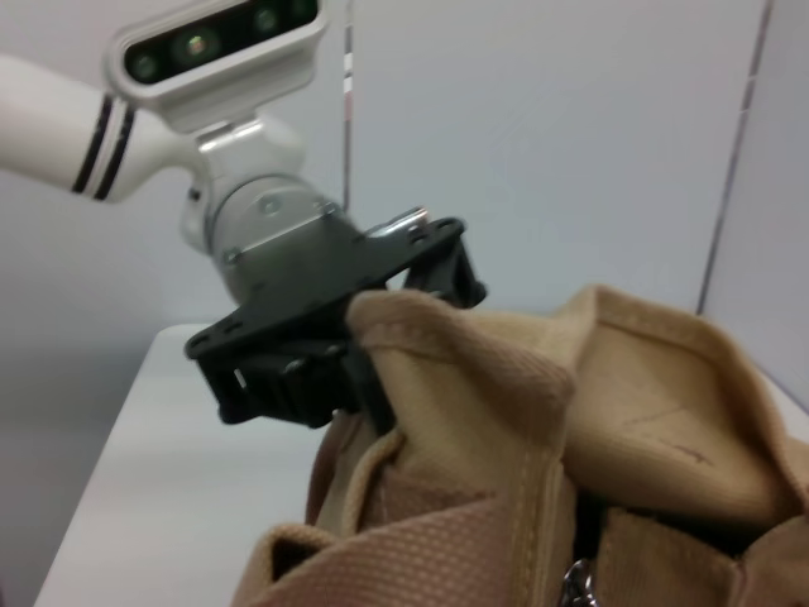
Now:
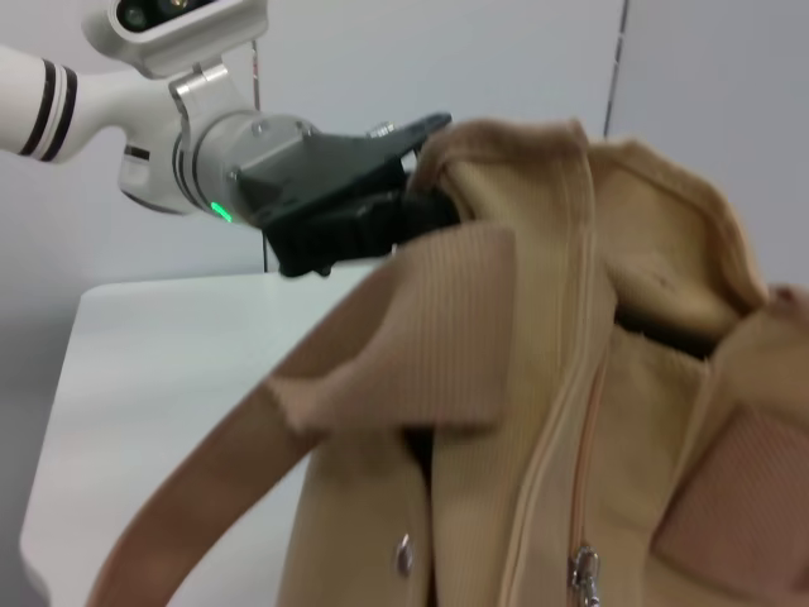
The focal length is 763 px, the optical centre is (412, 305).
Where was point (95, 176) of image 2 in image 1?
[177, 215]
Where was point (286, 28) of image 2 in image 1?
[380, 71]
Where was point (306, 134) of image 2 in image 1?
[327, 213]
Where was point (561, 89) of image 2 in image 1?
[679, 144]
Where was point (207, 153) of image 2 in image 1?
[221, 223]
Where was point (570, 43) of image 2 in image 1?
[692, 95]
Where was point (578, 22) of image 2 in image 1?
[702, 72]
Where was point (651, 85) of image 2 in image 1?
[784, 145]
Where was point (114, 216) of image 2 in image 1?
[193, 257]
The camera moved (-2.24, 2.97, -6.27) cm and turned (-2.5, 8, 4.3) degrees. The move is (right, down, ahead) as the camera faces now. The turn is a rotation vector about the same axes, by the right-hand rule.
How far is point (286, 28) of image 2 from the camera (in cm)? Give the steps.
In image 1: (380, 71)
Lens distortion: small
Corrected for the turn = (380, 71) rotated by (2.5, -8, -4.3) degrees = (251, 37)
Disparity in x = 251 − 286 = -35 px
Pixels from centre = 251 − 412 = -161 px
Depth = (focal length × move right − pixels from centre × move ahead) ÷ disparity = (763 × (-2.24) − (-161) × (-6.27)) ÷ (-35) = (-1709.12 − 1009.47) ÷ (-35) = -2718.59 ÷ (-35) = 77.7 cm
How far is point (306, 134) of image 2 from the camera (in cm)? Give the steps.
In image 1: (327, 213)
Lens distortion: small
Corrected for the turn = (327, 213) rotated by (2.5, -8, -4.3) degrees = (208, 187)
Disparity in x = 208 − 306 = -98 px
Pixels from centre = 208 − 412 = -204 px
Depth = (focal length × move right − pixels from centre × move ahead) ÷ disparity = (763 × (-2.24) − (-204) × (-6.27)) ÷ (-98) = (-1709.12 − 1279.08) ÷ (-98) = -2988.2 ÷ (-98) = 30.5 cm
